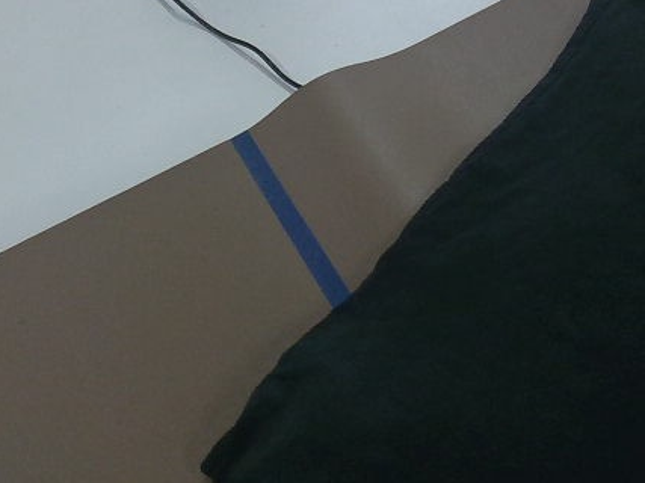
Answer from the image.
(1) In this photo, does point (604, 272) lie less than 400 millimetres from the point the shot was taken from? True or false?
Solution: True
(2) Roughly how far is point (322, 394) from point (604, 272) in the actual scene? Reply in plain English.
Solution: The direct distance between point (322, 394) and point (604, 272) works out to 128 millimetres.
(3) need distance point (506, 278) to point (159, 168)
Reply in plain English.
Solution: The estimated distance from point (159, 168) to point (506, 278) is 276 millimetres.
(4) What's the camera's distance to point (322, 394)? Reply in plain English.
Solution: The distance from the camera to point (322, 394) comes out to 277 millimetres.
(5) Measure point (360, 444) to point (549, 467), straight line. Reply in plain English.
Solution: The straight-line distance between point (360, 444) and point (549, 467) is 69 millimetres.
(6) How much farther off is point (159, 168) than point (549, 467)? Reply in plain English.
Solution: Point (159, 168) is farther from the camera than point (549, 467) by 227 millimetres.
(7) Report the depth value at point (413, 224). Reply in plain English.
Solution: Measured from the camera, point (413, 224) is 311 millimetres away.
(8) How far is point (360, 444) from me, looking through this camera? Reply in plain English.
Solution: Point (360, 444) appears at a camera distance of 267 millimetres.
